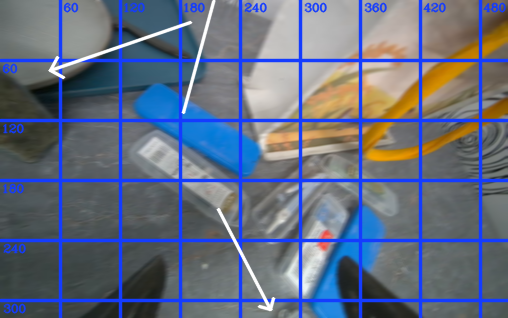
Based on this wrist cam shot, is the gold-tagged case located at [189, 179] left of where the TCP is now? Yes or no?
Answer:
yes
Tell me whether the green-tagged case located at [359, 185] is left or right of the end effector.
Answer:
right
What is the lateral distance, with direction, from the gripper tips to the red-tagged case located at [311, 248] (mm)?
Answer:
70 right
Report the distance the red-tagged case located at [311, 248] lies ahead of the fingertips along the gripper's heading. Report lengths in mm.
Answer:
82
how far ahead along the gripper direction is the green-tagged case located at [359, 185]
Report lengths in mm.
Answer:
171
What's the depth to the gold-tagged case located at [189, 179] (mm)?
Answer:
193
